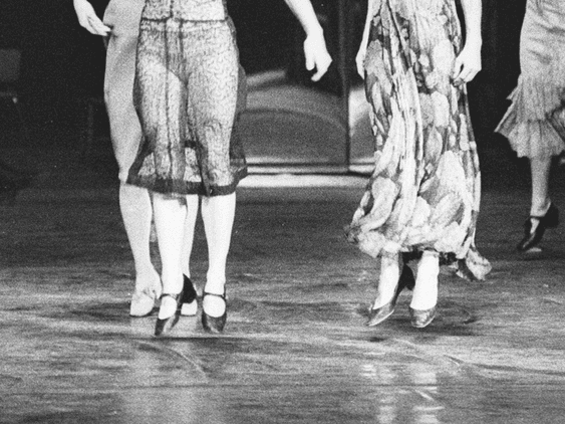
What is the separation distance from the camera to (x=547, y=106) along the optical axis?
1587 centimetres

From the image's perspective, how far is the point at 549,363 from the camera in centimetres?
1055

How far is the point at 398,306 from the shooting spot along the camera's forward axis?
1269 cm

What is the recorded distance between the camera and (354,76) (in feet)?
72.6

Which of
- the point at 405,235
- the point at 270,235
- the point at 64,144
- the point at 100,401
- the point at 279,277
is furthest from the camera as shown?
the point at 64,144

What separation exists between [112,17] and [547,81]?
3.78 metres

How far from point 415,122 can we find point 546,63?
3.89m

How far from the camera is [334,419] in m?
9.03

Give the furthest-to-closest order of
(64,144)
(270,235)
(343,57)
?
1. (64,144)
2. (343,57)
3. (270,235)

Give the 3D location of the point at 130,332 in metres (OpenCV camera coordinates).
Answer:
(-0.43, 0.34, 11.55)

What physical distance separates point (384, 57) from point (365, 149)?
32.7 feet

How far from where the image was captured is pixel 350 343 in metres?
11.2

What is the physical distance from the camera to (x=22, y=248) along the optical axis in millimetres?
15764

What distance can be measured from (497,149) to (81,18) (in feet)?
43.8

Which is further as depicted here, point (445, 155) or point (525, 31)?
point (525, 31)

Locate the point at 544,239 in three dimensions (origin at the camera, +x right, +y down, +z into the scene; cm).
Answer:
(106, 11, 1639)

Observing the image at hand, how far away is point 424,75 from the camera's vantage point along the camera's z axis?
1197 cm

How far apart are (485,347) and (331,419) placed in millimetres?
2112

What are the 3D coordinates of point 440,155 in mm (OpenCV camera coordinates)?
(471, -170, 12045)

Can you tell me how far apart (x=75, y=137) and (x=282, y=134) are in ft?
23.6

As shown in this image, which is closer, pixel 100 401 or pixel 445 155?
pixel 100 401

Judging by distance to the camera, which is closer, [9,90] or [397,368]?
[397,368]

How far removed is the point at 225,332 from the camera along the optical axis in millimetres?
11581
